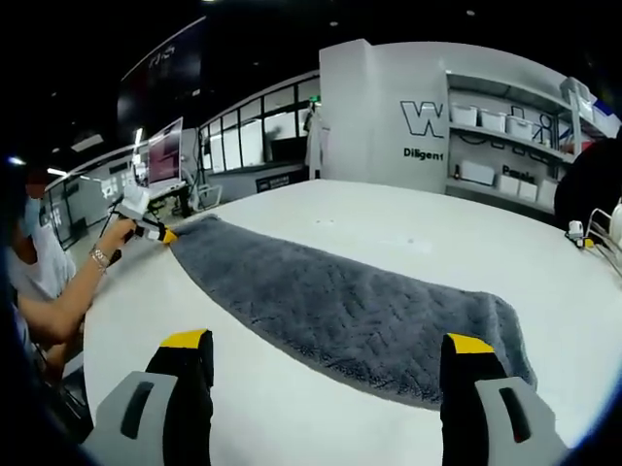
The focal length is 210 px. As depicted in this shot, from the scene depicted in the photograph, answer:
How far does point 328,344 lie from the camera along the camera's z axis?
185 millimetres

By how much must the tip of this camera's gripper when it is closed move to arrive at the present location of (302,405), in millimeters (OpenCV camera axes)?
(-27, 80, 3)

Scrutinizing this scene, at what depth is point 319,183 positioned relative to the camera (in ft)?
3.444

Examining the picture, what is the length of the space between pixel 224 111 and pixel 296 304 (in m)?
6.103

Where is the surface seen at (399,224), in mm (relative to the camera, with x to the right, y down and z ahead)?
(190, -42, 479)

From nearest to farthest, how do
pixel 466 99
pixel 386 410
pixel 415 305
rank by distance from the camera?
pixel 386 410 → pixel 415 305 → pixel 466 99

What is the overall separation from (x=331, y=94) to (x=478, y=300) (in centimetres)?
292.6

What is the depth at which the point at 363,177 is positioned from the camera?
8.473 feet

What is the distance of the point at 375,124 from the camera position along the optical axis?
2247mm

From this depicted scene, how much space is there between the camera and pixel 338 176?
2.712 metres

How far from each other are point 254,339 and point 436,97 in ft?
9.094

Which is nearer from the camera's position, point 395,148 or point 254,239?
point 254,239

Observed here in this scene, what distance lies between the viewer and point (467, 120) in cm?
135.4

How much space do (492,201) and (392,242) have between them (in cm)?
229.9

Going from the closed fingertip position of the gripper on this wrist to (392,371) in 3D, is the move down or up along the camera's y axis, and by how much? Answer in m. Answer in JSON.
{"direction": "down", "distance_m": 0.059}

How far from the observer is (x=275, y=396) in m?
0.138

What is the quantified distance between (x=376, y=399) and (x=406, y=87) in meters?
2.836

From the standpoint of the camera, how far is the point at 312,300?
0.246 m

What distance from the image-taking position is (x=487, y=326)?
16.4cm

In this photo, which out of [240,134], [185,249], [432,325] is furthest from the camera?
[240,134]

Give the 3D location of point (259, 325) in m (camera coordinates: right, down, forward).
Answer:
(-0.070, 0.093, 0.208)

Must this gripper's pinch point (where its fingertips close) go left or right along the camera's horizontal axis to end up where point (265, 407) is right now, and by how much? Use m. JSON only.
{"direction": "left", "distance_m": 0.059}

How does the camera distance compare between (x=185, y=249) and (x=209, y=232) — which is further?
(x=209, y=232)

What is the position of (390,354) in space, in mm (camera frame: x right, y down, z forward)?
(64, 106, 166)

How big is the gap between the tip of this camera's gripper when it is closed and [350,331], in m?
0.082

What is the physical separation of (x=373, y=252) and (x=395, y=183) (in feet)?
7.756
